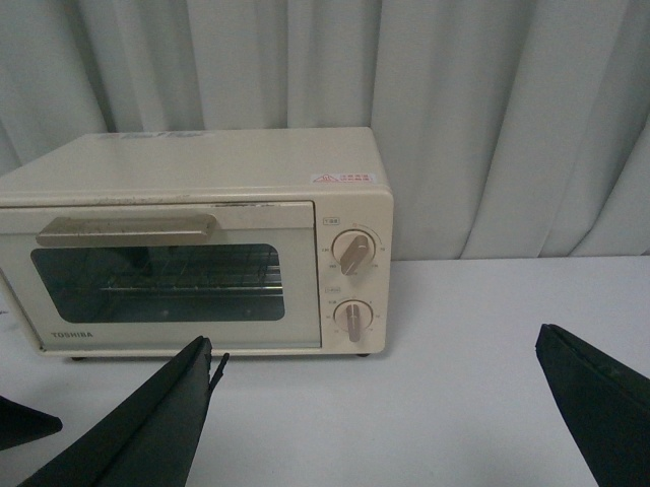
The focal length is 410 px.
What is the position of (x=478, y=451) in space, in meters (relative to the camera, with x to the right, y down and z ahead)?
(0.132, 0.175, 0.344)

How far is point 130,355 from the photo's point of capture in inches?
16.16

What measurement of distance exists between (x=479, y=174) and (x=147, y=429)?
52.0 cm

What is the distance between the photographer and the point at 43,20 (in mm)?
416

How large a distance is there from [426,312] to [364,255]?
0.670 feet

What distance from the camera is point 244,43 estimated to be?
16.76 inches

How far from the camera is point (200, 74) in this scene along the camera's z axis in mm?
442

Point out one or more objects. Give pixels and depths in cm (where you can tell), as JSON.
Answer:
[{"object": "knobs", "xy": [352, 253], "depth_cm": 33.6}, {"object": "oven", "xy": [194, 245]}]

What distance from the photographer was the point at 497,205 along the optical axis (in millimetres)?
529

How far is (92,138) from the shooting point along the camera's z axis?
46.6cm

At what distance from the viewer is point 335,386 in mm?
406

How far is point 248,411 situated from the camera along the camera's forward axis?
0.383 m

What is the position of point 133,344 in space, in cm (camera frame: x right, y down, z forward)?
(-19.5, 9.8, 40.9)

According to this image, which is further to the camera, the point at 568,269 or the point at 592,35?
the point at 568,269

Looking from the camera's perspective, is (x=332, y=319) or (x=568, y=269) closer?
(x=332, y=319)

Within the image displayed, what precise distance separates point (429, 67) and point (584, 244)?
352mm

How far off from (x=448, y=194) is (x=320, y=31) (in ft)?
0.835
